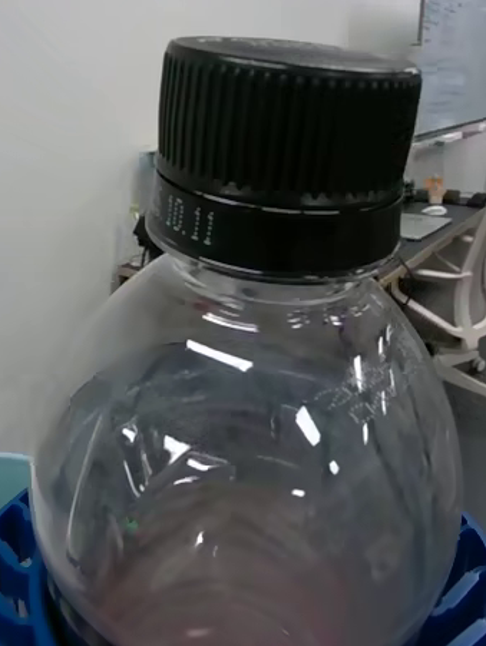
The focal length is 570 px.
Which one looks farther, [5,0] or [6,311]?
[6,311]

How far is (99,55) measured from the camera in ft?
5.322

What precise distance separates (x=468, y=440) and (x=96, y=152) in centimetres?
165.9

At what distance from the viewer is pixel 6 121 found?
1.446m

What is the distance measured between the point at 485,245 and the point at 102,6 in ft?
4.804

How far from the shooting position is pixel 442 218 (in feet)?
7.632

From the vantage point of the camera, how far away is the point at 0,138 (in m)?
1.446

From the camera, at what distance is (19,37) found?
1418mm

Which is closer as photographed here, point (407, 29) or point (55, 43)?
point (55, 43)

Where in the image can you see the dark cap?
[281, 153]

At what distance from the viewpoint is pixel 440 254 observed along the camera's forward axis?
99.92 inches

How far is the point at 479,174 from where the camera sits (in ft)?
14.225

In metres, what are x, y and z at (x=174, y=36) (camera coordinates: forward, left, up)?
(1.836, 0.233, 0.972)

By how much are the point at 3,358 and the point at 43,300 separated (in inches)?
8.13

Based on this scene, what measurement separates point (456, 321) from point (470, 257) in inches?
9.98

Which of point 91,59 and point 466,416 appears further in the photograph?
point 466,416

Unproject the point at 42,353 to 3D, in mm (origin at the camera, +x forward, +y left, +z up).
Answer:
(1725, 618, -91)

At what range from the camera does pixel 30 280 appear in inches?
64.24
